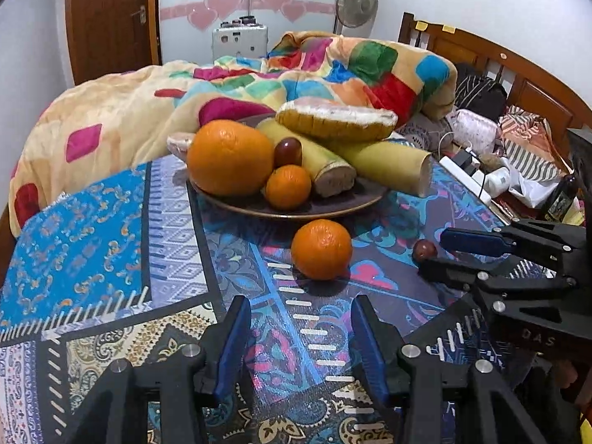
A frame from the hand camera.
Prompt: Estimate the small dark red fruit near [288, 149]'s real width, not how big it looks in the image. Give it in inches.
Response: 0.8 in

Prompt: What's the camera's distance to the wooden headboard, in inches?
Response: 42.9 in

Prompt: I'd like the distance from the camera to the colourful patchwork blanket near [112, 123]. Give it in inches.
Response: 14.6 in

Prompt: What's the depth to the small dark red fruit near [288, 149], in inches?
Response: 7.0 in

